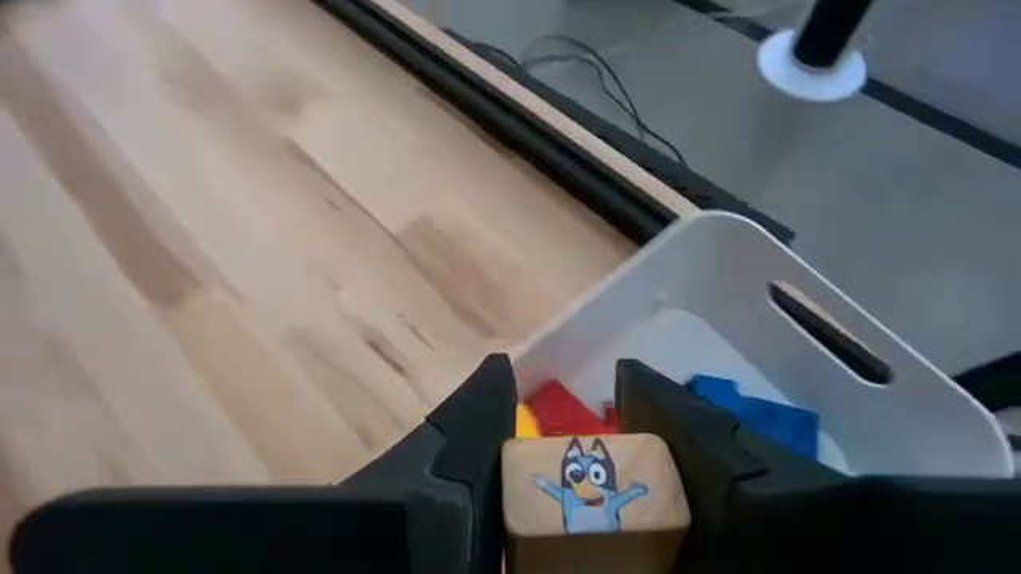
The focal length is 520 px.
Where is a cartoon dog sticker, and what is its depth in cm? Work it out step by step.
Position in the image: (586, 495)
Edge pixels: (562, 464), (619, 522)
Span in pixels = sqrt((619 - 562)^2 + (522 - 464)^2) = 81 px
Real span: about 1.1 cm
Distance = focal length * real span / span in pixels = 520 * 1.1 / 81 = 7.1 cm
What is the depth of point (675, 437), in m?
0.07
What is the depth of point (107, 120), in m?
0.37
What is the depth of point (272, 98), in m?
0.37
